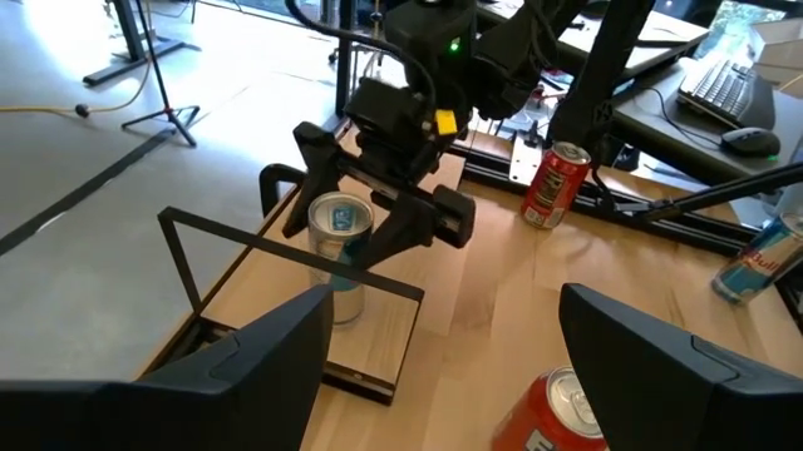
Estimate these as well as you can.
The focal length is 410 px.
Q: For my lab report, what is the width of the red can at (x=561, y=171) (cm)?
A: 6.2 centimetres
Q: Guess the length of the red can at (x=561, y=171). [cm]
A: 12.9 centimetres
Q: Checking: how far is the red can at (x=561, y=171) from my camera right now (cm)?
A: 56.0 centimetres
